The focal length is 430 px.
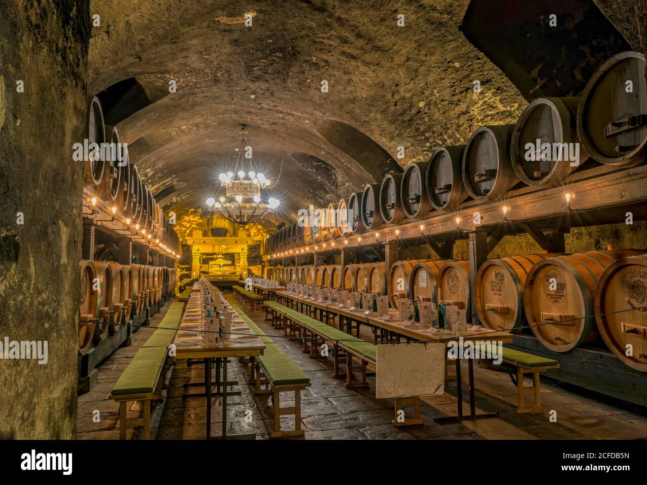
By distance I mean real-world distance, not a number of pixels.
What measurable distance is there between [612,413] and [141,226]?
24.6 ft

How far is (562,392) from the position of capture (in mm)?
3969

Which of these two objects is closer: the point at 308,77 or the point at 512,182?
the point at 512,182

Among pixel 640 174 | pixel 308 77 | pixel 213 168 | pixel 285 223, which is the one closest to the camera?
pixel 640 174

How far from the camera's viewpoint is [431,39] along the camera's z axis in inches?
224

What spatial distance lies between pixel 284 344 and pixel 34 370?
17.8 ft

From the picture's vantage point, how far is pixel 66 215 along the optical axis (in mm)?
2022

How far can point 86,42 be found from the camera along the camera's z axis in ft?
7.56

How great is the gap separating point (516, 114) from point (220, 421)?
5543 millimetres

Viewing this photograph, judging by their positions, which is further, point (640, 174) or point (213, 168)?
point (213, 168)

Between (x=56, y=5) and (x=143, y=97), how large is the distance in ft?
19.3

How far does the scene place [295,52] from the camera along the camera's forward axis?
21.5 feet

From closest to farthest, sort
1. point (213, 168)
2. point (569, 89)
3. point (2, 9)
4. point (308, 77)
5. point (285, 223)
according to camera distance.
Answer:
point (2, 9) < point (569, 89) < point (308, 77) < point (213, 168) < point (285, 223)

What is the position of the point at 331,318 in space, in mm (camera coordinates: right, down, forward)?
(197, 1863, 10452)

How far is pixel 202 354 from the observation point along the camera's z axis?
9.58 ft

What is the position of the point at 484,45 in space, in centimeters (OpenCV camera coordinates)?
(215, -263, 569)

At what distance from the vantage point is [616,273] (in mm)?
3058

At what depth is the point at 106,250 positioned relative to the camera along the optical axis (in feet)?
33.4

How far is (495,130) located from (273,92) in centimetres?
501

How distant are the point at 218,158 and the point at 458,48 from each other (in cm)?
960

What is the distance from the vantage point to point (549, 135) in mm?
3725

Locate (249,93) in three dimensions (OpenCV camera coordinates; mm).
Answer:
(-1439, -2909, 8326)
